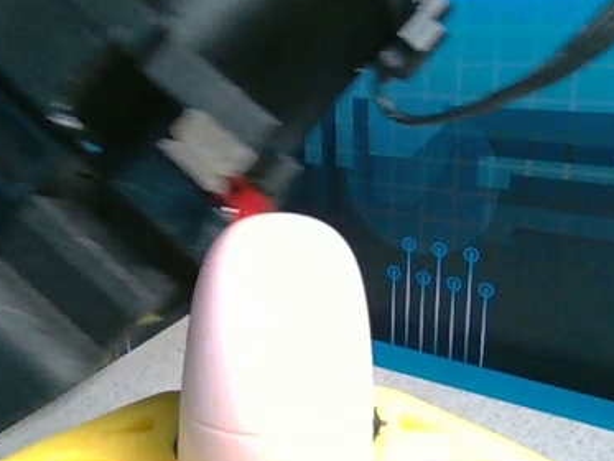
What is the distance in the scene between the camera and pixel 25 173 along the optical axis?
0.260ft

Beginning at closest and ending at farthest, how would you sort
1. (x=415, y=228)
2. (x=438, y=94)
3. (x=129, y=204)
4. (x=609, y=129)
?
(x=129, y=204) → (x=609, y=129) → (x=438, y=94) → (x=415, y=228)

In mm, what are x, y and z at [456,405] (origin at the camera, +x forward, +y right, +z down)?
(682, 153, 180)

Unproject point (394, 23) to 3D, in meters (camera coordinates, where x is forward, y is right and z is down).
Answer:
(0.113, 0.015, -0.037)

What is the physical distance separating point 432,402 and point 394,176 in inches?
9.89

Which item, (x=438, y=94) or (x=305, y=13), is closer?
(x=305, y=13)

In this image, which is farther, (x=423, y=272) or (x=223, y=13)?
(x=423, y=272)

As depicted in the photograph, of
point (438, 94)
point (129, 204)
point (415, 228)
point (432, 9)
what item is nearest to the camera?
point (129, 204)

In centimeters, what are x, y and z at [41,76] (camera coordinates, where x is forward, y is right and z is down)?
(7.3, -3.1, -1.8)

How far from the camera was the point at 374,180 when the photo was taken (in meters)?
0.77

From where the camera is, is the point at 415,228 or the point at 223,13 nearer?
the point at 223,13

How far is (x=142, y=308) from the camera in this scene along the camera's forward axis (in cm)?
7.9

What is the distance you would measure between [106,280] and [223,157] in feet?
0.07

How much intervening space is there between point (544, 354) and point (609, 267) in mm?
125

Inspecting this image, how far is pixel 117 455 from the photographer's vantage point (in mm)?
68

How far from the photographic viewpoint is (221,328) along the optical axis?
0.203 feet

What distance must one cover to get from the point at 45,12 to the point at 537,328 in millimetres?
715

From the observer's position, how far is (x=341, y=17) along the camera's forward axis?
104 mm

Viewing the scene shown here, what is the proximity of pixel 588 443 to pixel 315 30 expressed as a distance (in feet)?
2.05

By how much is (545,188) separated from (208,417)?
66.0 centimetres

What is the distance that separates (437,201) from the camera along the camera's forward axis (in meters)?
0.73

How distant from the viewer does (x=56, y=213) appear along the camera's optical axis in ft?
0.26

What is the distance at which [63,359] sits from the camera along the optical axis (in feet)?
0.25
